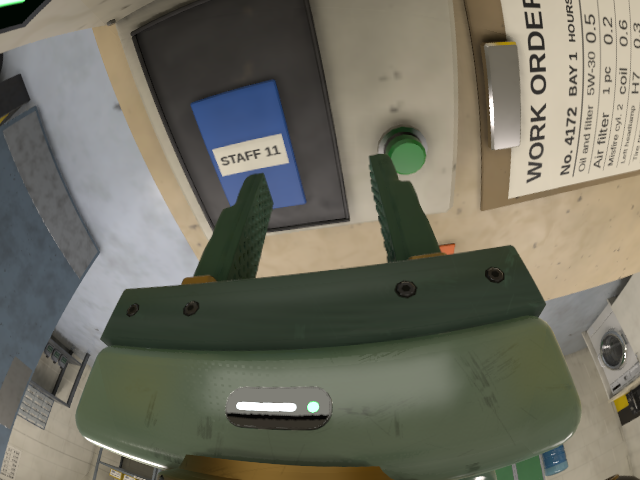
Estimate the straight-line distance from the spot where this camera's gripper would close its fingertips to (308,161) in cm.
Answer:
3.8

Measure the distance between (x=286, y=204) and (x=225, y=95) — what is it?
83mm

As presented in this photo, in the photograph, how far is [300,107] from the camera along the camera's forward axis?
159 millimetres

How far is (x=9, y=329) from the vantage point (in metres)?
0.780

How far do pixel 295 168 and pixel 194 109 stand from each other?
0.074 m

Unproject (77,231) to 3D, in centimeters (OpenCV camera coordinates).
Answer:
(-142.2, -5.0, 133.1)

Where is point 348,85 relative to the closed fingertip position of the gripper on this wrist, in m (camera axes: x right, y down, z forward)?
(0.017, -0.057, 0.002)

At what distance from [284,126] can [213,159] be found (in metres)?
0.052

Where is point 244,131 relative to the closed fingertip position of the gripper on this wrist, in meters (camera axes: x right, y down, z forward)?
(-0.045, -0.034, 0.016)

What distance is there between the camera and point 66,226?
1237 millimetres

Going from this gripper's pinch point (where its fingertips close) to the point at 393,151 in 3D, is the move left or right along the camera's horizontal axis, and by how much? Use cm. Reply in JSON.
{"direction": "right", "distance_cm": 4.3}

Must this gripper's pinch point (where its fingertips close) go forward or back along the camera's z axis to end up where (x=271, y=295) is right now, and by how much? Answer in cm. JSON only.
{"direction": "back", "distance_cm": 8.4}

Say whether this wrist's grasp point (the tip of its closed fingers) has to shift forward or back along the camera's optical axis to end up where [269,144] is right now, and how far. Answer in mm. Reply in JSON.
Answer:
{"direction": "forward", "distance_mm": 22}

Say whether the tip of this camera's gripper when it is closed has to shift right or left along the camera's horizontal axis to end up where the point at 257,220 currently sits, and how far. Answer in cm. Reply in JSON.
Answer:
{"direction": "left", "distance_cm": 2.7}

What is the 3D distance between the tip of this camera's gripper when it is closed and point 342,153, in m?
0.041

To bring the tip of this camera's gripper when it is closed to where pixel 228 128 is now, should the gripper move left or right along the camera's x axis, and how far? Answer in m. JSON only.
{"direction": "left", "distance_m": 0.054}

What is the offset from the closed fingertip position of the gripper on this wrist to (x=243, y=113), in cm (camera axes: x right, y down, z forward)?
(-4.4, -4.3, 0.9)

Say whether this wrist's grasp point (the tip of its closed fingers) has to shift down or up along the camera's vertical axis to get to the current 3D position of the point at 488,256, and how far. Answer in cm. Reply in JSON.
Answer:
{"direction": "down", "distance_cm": 3.5}

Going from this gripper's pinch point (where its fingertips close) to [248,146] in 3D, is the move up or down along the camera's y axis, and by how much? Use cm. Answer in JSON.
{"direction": "up", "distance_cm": 2.6}

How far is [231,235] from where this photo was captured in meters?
0.108
